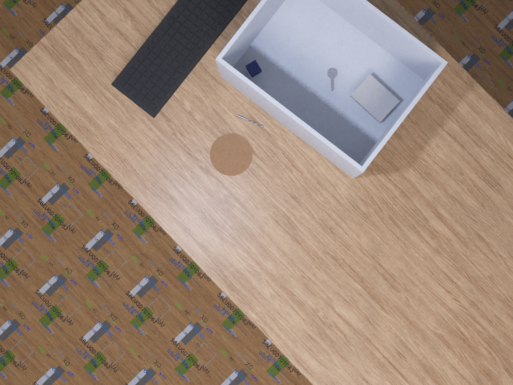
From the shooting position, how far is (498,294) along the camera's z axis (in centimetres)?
212.3

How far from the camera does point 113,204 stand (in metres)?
3.08

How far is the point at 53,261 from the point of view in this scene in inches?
120.86

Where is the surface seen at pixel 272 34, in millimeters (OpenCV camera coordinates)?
(38, -380, 2154)

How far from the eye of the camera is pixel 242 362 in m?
3.05

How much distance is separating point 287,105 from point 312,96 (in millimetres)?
63

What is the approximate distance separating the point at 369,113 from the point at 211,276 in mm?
540

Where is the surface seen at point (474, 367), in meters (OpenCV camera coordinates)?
(0.513, 0.413, 2.117)

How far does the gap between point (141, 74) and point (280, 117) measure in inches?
14.14

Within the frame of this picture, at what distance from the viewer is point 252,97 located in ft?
6.82

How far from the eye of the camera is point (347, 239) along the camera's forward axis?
2.13 meters

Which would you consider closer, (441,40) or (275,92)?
(275,92)

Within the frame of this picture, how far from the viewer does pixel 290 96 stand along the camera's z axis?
214.7 centimetres

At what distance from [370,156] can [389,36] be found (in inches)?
11.66

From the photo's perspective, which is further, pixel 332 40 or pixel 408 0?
pixel 408 0

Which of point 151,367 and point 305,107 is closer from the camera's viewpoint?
point 305,107

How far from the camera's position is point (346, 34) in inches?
84.70

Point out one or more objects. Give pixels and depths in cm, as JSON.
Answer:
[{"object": "coaster", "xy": [231, 154], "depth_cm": 214.2}, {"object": "box", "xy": [374, 98], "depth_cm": 212.2}]
